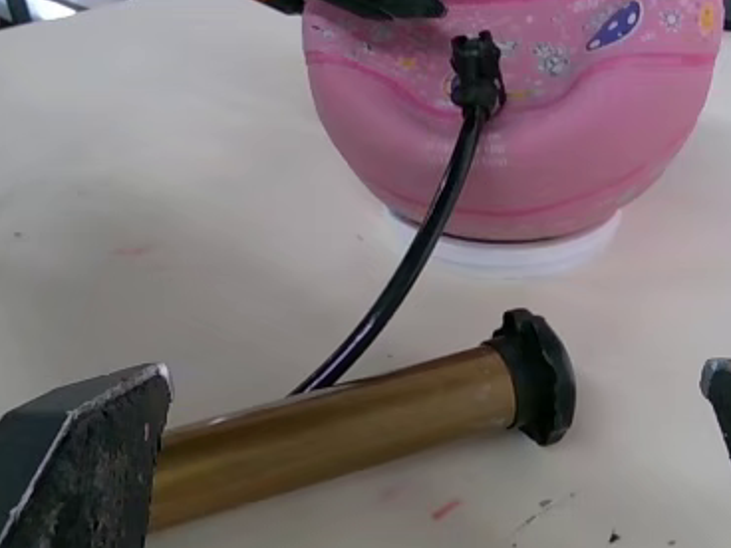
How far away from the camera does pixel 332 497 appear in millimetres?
238

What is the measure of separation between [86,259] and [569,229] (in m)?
0.23

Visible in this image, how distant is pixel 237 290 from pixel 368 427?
0.13 metres

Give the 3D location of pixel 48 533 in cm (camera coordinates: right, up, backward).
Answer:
(-2.7, -2.2, -6.4)

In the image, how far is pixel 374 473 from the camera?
0.24 meters

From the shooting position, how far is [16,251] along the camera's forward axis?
0.39 metres

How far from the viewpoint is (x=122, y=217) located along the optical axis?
41.1cm

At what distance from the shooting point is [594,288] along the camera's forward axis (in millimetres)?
319

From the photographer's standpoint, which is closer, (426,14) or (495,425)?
(495,425)

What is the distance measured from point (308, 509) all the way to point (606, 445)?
9.8 cm

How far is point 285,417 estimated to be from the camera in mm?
234

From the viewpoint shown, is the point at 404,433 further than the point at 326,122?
No

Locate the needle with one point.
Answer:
(475, 64)

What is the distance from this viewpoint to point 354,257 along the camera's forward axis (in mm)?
357

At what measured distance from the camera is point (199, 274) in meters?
0.36

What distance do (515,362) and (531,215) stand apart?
8.2cm

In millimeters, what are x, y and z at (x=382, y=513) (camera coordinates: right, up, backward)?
(5, -73, -232)
